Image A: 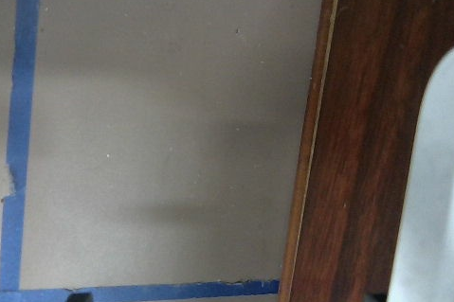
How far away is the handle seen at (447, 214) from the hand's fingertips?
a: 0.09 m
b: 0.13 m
a
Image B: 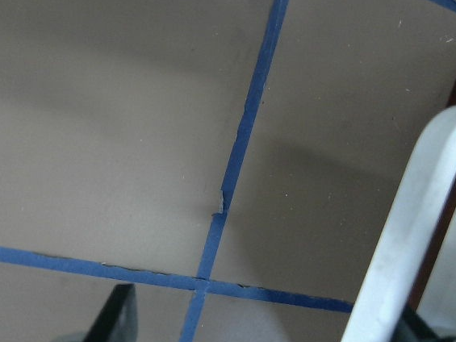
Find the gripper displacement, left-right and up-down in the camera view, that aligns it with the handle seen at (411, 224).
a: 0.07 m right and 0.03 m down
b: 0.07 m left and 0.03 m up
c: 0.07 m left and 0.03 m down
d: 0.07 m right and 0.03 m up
d
